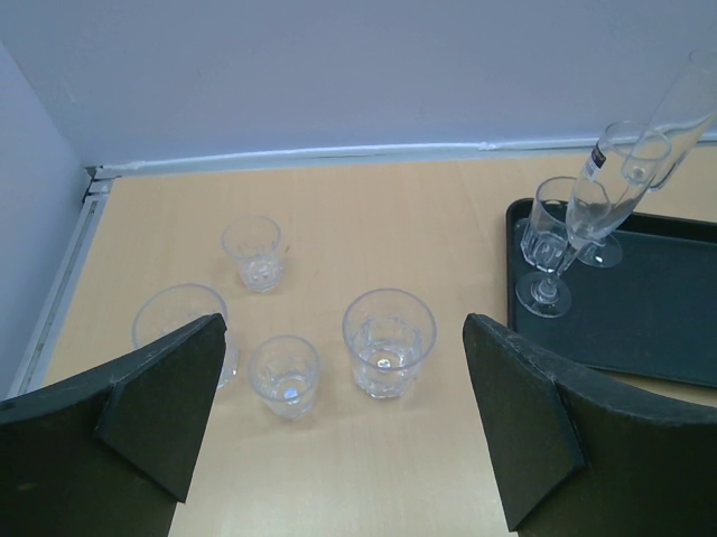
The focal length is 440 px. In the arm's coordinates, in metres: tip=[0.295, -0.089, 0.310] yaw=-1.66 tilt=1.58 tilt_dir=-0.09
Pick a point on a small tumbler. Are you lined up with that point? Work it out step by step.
Small tumbler: at (285, 364)
Where the gripper would land if lowered vertically: (351, 512)
Gap right in the picture ≈ -0.066 m
Gap up in the picture ≈ 0.125 m
Picture right, in the arm's axes = (cos(yaw), sin(yaw)) = (cos(-1.66), sin(-1.66)) = (-0.089, -0.996)
Picture up, in the arm's axes = (-sin(yaw), cos(yaw)) = (0.996, -0.089)
Move = gap right × picture right + gap up × picture up = -0.066 × (-0.089, -0.996) + 0.125 × (0.996, -0.089) = (0.130, 0.055) m
New position = tip + move = (0.295, -0.089) + (0.130, 0.055) = (0.425, -0.034) m
Length of the move = √(0.130² + 0.055²) = 0.141 m
Lined up (within 0.02 m)? 0.141 ≥ 0.02, so no
